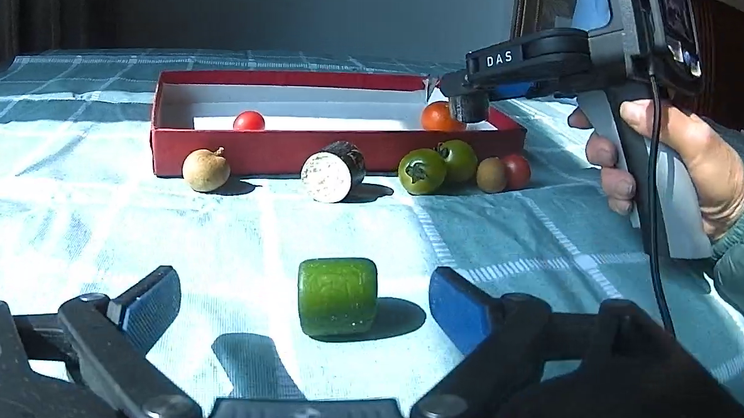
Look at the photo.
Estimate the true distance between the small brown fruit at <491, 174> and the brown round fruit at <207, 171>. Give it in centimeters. approx 20.4 centimeters
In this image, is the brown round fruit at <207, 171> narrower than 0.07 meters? Yep.
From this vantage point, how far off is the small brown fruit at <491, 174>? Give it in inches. Close to 13.0 inches.
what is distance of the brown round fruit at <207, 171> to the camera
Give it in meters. About 0.295 meters.
